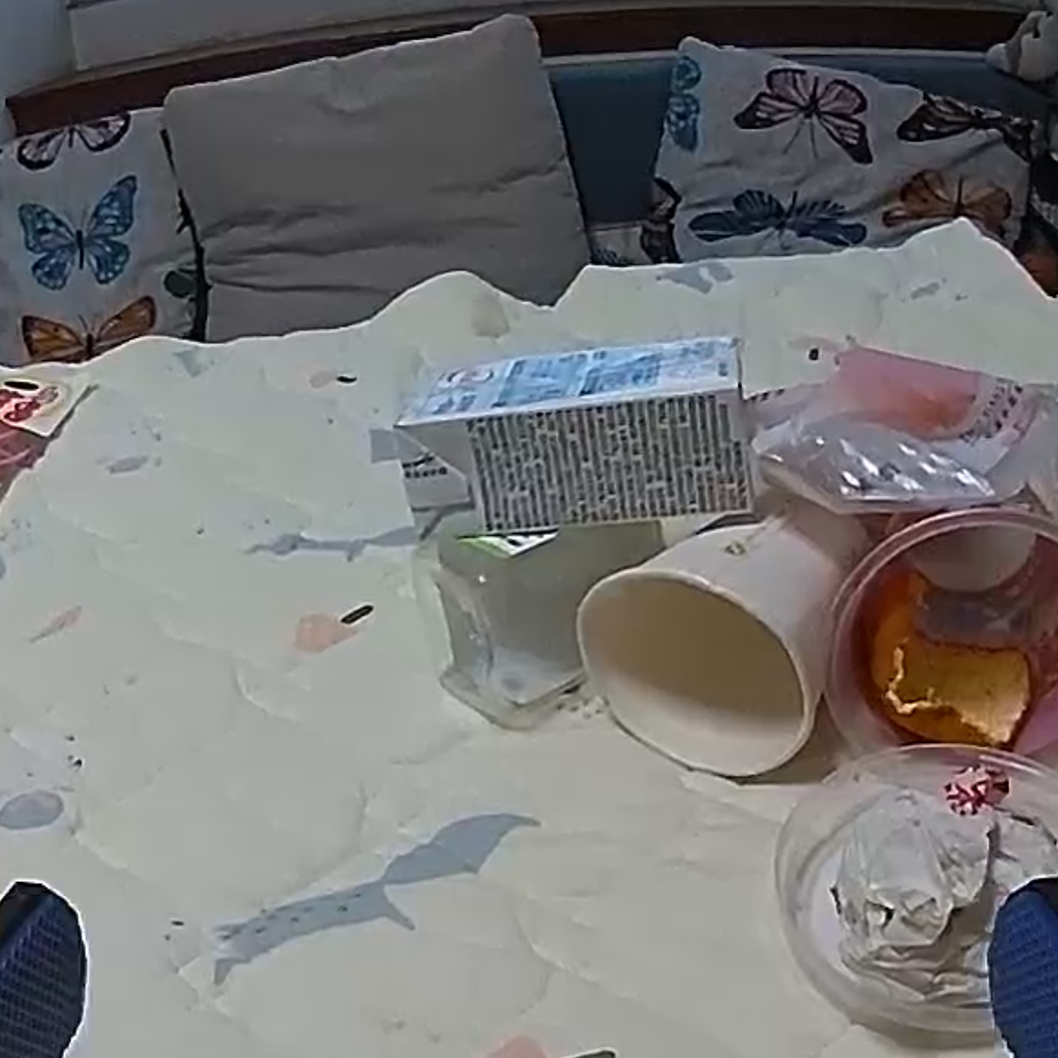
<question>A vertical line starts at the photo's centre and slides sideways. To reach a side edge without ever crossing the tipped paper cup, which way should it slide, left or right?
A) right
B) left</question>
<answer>B) left</answer>
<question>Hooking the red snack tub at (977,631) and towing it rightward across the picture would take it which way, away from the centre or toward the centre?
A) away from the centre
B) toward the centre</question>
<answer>A) away from the centre</answer>
